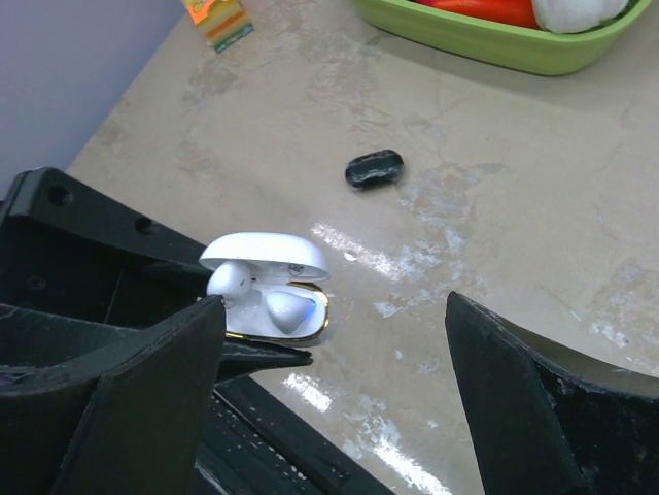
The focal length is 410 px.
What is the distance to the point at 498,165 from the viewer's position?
43.4 centimetres

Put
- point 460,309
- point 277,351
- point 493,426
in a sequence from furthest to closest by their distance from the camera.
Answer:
1. point 277,351
2. point 460,309
3. point 493,426

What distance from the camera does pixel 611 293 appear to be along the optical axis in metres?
0.368

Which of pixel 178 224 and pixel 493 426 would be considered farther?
pixel 178 224

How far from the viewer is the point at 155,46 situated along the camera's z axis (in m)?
0.669

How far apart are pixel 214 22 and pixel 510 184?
18.62 inches

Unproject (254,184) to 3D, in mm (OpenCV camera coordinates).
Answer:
(-106, -89, 517)

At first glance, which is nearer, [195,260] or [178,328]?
[178,328]

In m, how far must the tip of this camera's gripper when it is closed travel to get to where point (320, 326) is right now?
0.011

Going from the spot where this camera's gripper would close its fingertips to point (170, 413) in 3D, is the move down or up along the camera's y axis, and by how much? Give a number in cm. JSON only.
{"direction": "down", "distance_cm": 2.1}

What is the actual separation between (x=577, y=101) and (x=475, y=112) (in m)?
0.105

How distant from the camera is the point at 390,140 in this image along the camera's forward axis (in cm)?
48.1

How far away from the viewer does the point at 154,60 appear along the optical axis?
0.650 meters

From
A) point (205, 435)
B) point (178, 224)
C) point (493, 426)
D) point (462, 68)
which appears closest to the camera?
point (493, 426)

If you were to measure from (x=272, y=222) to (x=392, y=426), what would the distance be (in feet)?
0.868

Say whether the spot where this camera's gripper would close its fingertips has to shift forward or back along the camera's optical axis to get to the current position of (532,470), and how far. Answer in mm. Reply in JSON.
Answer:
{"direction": "back", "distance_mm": 68}

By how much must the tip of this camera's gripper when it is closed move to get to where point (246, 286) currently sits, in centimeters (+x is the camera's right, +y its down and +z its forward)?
(-3.4, -0.5, 0.7)

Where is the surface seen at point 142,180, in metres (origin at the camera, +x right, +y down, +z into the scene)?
(-0.278, -0.104, 0.574)

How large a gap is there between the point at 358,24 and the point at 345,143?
0.616ft

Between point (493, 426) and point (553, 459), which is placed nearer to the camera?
point (553, 459)

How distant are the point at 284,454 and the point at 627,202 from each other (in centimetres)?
41.7

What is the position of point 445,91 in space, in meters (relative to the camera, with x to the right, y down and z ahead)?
(0.128, -0.193, 0.480)

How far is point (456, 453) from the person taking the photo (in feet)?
1.194

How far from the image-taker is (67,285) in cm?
16.1

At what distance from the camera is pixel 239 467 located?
0.409m

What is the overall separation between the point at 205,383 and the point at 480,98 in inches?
17.84

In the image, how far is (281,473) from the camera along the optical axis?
398mm
